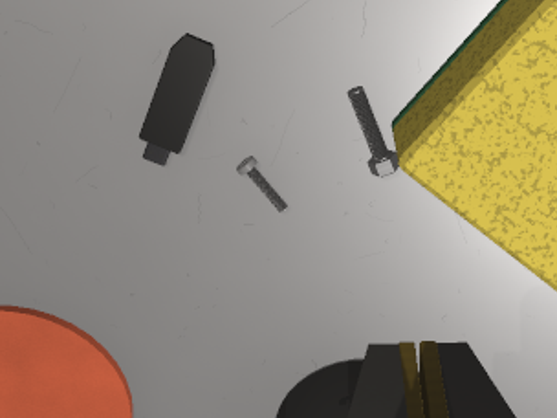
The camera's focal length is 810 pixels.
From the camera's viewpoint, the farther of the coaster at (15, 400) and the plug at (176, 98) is the coaster.
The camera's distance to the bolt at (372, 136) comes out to 27.6 cm.
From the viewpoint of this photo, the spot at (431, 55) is 26.9 cm away.
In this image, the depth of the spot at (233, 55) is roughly 27.4 cm.
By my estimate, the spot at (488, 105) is 23.7 cm from the camera.
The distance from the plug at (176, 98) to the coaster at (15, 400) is 14.6 cm.
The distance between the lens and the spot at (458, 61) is 25.7 cm.
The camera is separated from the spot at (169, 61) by 27.1 cm.
